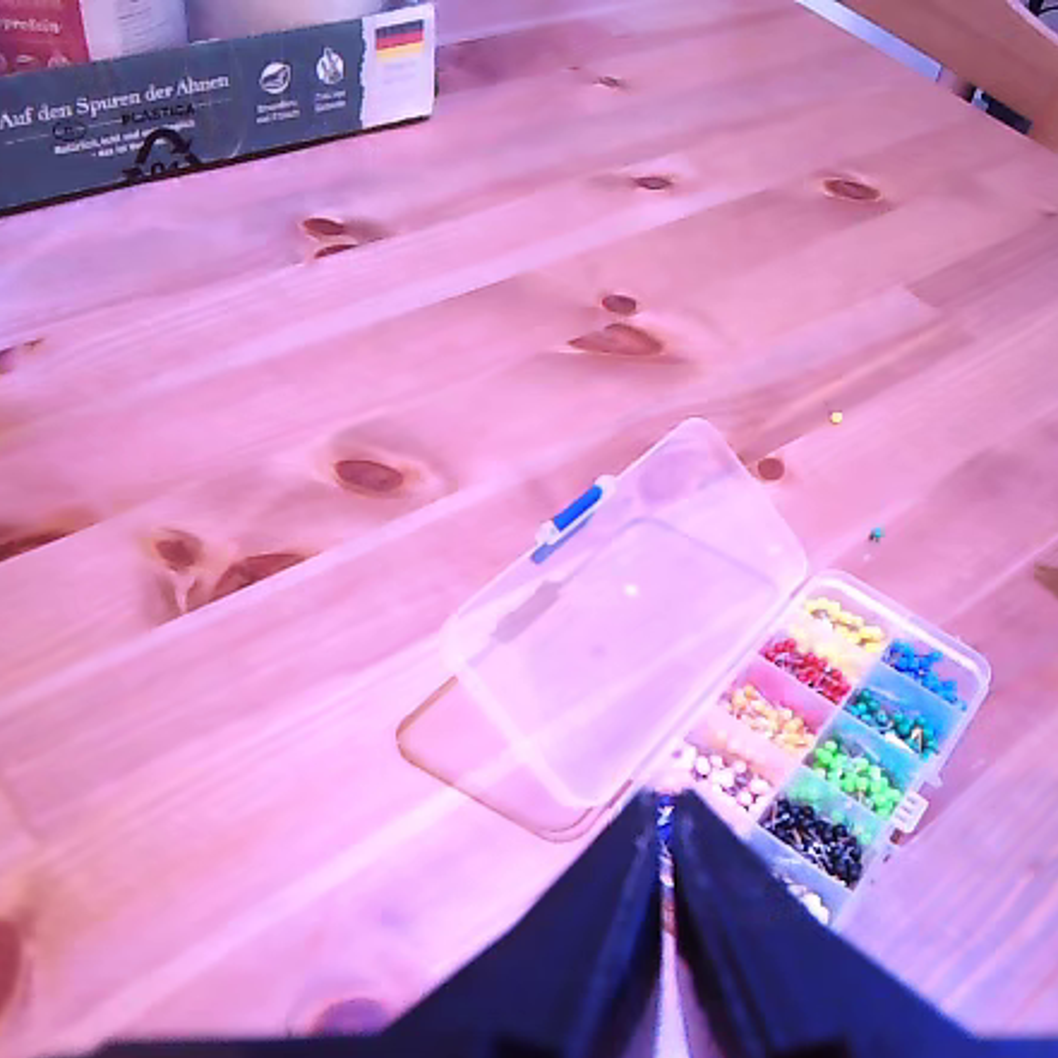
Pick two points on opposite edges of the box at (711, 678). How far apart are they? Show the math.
Real size ≈ 12.9 cm
Edge pixels: (540, 532), (890, 831)
Size in pixels = sqrt((890 - 540)^2 + (831 - 532)^2) = 460 px
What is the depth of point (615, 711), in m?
0.330
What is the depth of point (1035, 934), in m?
0.305
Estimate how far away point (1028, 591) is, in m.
0.396
